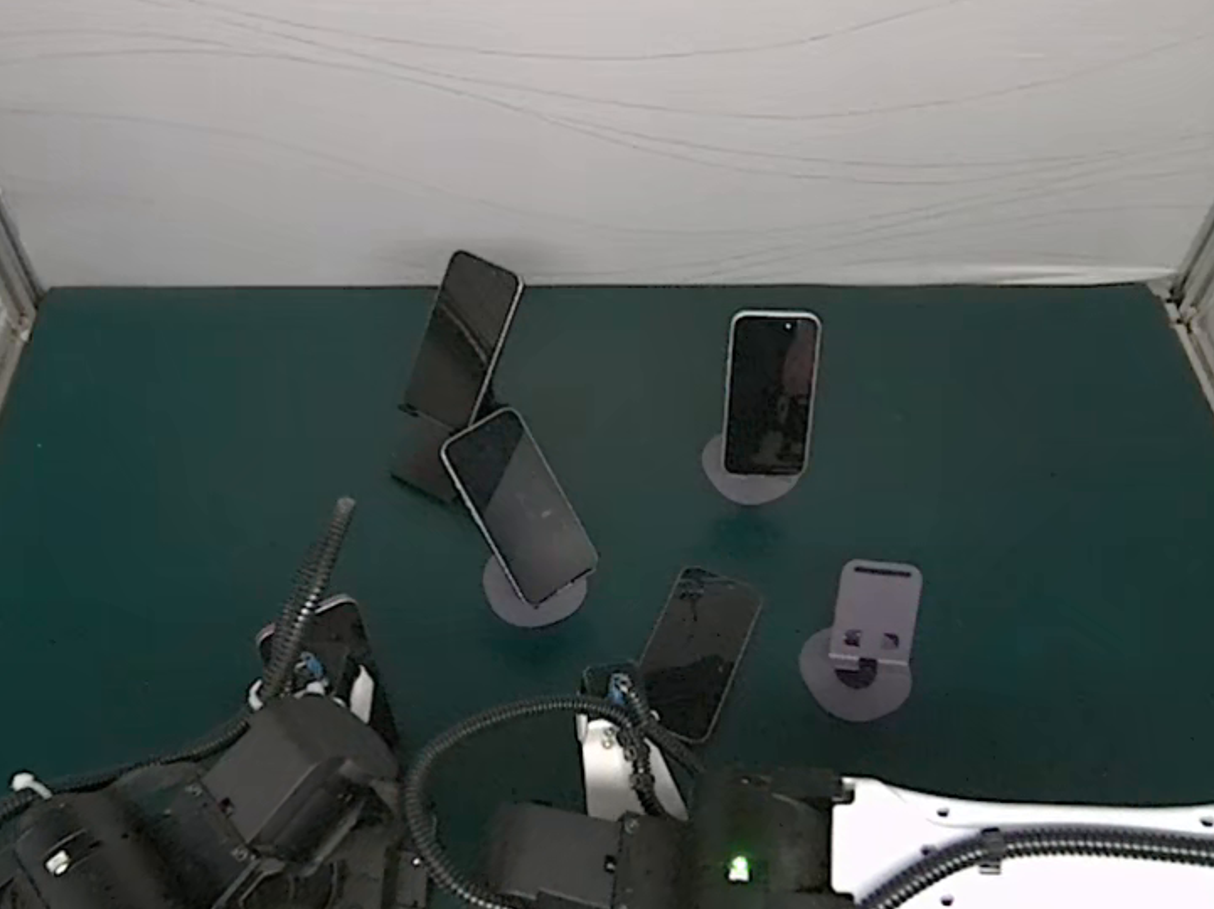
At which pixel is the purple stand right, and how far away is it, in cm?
(861, 667), 91.9 cm
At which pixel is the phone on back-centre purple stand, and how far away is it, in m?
(495, 463), 0.948 m
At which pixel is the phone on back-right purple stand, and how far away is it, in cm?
(768, 425), 103.7 cm
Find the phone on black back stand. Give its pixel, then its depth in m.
(462, 320), 1.387 m
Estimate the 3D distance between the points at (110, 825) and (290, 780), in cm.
7.3
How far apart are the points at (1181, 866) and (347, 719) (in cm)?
35.1
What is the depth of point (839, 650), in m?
0.927
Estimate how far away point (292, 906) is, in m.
0.580
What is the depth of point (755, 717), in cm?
94.9
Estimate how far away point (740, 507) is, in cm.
110.5
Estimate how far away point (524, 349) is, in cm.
102.5
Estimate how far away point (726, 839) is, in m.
0.503
